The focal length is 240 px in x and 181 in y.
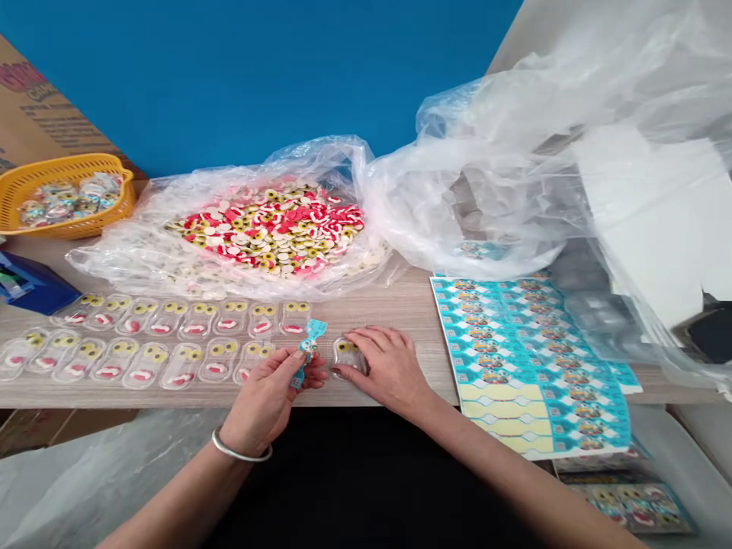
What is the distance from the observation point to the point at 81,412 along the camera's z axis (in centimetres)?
69.2

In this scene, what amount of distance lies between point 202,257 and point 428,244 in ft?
1.255

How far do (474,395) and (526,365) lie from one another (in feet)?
0.338

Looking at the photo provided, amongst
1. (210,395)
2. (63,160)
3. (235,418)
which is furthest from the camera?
(63,160)

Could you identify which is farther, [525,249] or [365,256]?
[525,249]

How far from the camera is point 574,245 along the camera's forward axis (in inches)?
17.13

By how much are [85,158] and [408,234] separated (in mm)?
663

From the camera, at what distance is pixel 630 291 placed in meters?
0.334

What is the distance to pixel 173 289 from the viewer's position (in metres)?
0.372

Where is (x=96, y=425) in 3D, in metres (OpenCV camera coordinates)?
(-0.976, 0.732, 0.726)

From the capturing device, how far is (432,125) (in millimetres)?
397

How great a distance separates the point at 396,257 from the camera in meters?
0.449

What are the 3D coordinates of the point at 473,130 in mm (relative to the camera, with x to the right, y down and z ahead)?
(164, -298, 397)

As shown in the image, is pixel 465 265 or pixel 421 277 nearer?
pixel 465 265

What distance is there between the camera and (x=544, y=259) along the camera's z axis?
41.4 cm

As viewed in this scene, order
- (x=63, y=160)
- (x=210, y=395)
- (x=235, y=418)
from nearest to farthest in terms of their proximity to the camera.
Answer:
(x=235, y=418) < (x=210, y=395) < (x=63, y=160)

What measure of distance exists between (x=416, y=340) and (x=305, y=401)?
206mm

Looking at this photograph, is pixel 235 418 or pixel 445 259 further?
pixel 445 259

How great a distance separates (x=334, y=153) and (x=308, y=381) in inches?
18.73

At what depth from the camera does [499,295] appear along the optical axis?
1.496 ft

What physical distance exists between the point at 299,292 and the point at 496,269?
307 millimetres

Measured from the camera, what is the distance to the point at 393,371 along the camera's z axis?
11.81 inches

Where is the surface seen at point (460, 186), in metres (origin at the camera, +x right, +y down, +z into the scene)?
(0.190, -0.240, 0.524)
